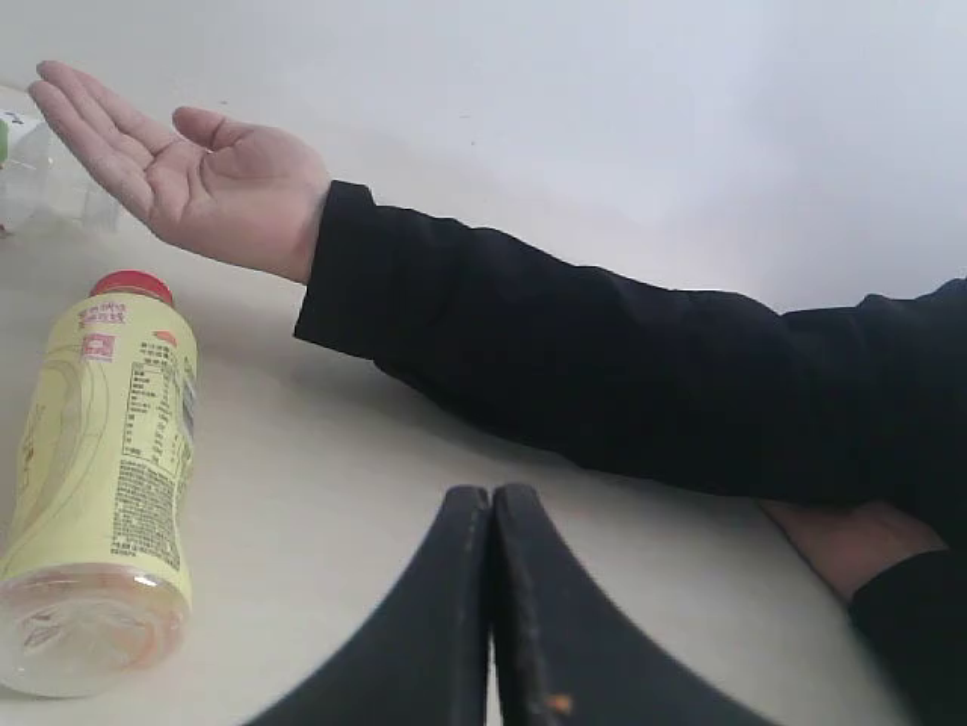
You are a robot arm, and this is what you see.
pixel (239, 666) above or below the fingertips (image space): Below
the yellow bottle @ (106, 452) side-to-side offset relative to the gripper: Left by 13.4 centimeters
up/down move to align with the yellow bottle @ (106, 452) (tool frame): Down by 6.0 centimeters
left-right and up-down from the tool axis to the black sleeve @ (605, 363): Right by 6.5 centimeters, down by 7.6 centimeters
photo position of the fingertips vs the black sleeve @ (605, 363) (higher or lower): Lower
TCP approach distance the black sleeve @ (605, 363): 25.5 centimeters
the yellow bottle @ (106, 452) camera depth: 26.8 centimeters
